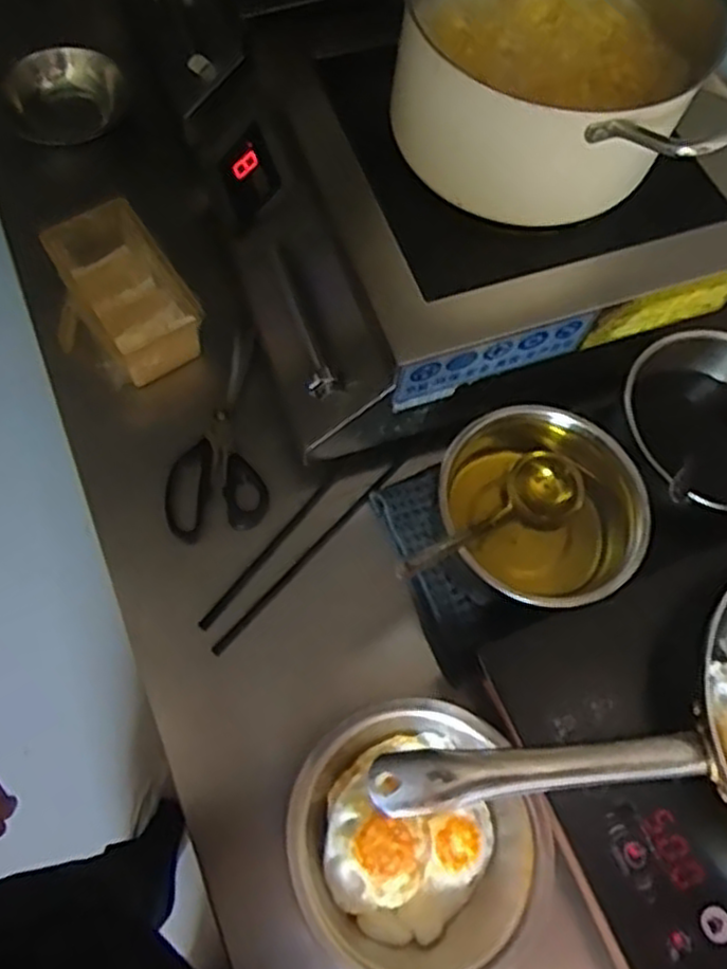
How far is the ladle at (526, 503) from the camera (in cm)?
65.9
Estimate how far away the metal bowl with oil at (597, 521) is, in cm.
68.4
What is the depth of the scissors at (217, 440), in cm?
77.0
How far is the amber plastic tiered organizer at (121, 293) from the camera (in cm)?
81.6
